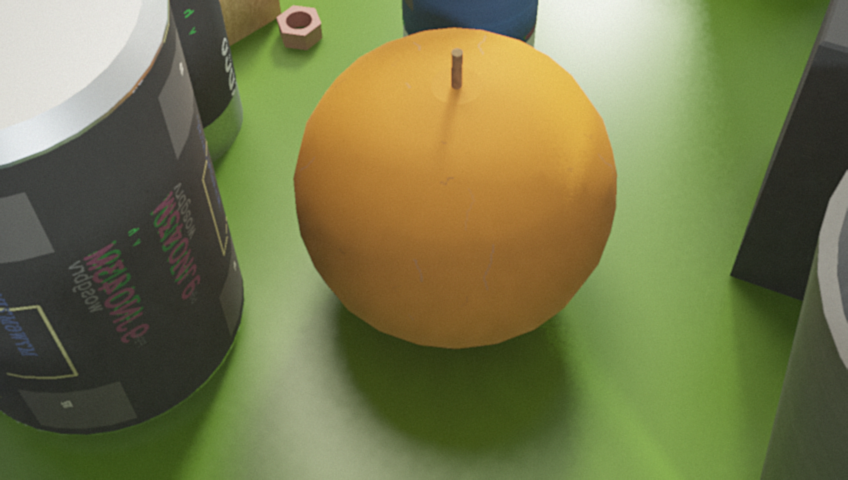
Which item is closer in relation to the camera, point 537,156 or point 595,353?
point 537,156

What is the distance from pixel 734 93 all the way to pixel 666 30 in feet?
0.11

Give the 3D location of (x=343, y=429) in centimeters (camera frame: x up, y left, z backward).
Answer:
(-4.8, 2.0, -27.4)

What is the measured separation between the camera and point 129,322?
0.780 feet

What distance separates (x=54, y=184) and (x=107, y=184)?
11mm

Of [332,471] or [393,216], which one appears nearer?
[393,216]

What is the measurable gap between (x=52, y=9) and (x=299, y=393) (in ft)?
0.39

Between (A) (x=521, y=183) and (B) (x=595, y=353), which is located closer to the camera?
(A) (x=521, y=183)

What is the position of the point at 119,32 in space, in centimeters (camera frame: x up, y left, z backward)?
(3.8, 5.6, -20.1)

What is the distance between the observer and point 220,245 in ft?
0.85

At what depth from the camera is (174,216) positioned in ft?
0.75

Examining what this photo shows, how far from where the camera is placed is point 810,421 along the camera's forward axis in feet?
0.62

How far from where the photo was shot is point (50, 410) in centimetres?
25.8

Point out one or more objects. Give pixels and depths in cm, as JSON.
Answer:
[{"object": "nut", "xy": [300, 20], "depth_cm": 35.7}]

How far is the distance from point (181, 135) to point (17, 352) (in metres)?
0.06

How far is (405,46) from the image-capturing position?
0.837 feet

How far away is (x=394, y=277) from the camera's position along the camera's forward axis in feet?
0.79

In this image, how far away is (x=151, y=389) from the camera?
26.1 centimetres
